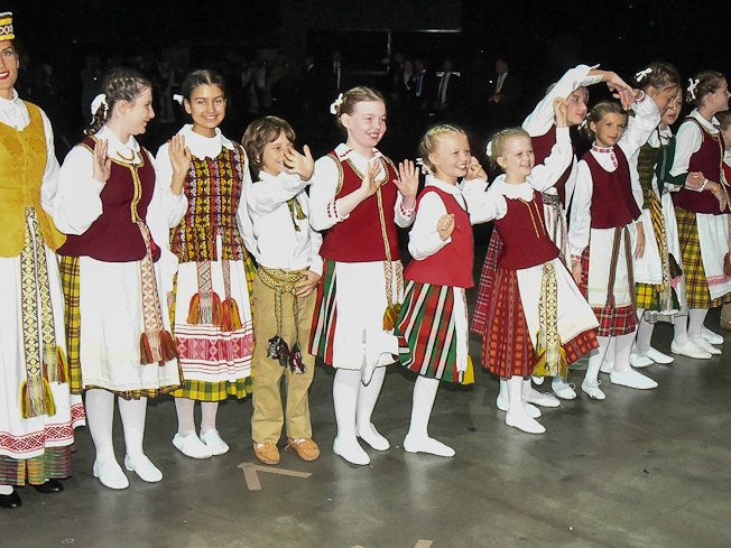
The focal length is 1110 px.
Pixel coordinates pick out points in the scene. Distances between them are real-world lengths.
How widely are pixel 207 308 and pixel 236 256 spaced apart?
0.74 ft

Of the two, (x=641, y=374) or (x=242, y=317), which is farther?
(x=641, y=374)

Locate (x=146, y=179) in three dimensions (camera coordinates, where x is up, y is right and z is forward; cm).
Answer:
(33, -77, 383)

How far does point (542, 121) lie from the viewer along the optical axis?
478cm

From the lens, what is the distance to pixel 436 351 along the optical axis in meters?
4.28

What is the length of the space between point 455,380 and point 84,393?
146 cm

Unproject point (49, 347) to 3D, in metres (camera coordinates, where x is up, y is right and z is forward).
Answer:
(-0.25, -1.06, 3.66)

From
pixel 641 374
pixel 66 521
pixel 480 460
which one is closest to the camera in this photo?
pixel 66 521

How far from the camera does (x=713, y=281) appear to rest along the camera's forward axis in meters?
6.03

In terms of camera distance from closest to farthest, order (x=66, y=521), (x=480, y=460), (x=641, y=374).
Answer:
(x=66, y=521)
(x=480, y=460)
(x=641, y=374)

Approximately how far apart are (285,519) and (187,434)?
2.59ft

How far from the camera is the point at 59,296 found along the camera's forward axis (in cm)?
374

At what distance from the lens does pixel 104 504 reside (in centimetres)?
384

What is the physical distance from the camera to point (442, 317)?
4.28 m

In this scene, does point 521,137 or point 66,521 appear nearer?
point 66,521

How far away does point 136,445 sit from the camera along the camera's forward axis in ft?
13.5

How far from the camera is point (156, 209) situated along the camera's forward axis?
152 inches

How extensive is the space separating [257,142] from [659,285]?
241cm

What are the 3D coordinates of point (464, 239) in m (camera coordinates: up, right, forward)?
(0.13, 0.38, 4.33)

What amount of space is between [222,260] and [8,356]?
89 cm

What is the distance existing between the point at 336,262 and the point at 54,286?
1.06m

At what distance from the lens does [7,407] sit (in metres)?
3.61

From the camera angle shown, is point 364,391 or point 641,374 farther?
point 641,374
